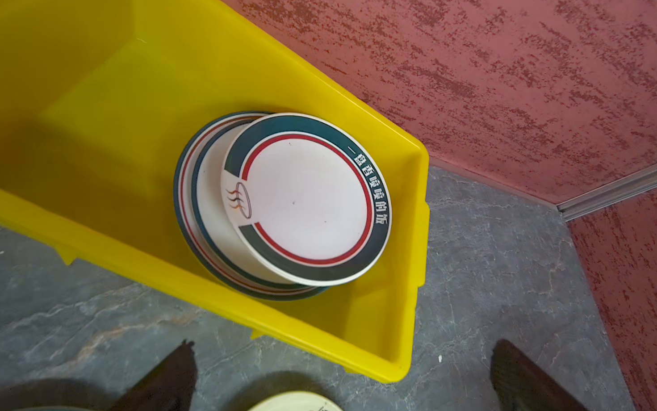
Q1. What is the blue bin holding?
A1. The bin is yellow, and it holds plates.

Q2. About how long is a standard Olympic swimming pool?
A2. 50 metres

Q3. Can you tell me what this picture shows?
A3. A stack of plates with dark green and red bands sits in a yellow plastic bin on a grey marbled surface, beside a mottled reddish wall.

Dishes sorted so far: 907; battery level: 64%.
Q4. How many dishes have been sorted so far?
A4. 907 dishes

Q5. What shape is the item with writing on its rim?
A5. Round

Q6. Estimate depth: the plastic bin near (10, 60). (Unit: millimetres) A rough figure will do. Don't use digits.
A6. two hundred twenty millimetres

